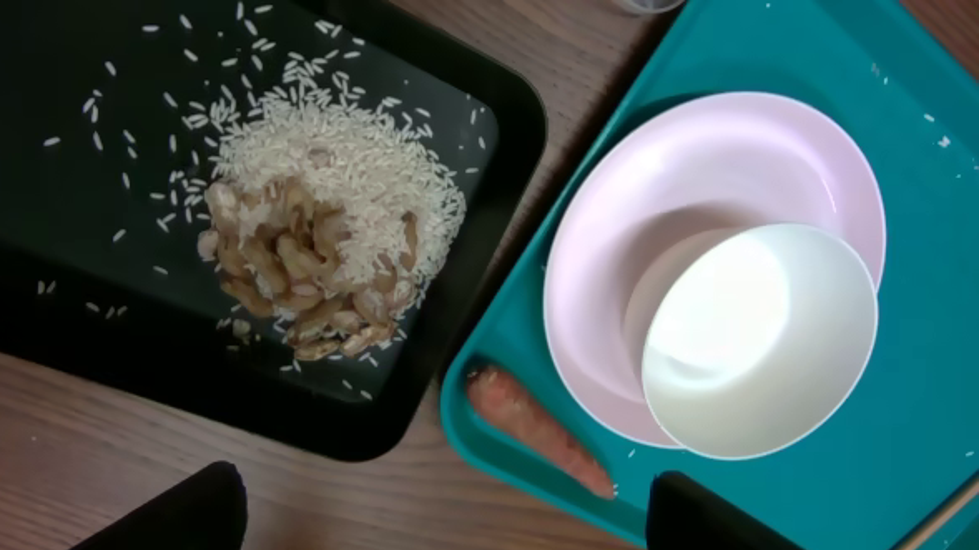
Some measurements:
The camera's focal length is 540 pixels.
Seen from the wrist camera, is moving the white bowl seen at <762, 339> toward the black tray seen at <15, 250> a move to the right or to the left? left
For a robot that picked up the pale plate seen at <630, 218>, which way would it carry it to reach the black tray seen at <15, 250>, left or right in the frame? left
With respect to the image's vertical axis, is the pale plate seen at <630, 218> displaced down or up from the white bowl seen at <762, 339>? up
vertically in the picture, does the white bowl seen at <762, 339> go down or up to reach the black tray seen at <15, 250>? up
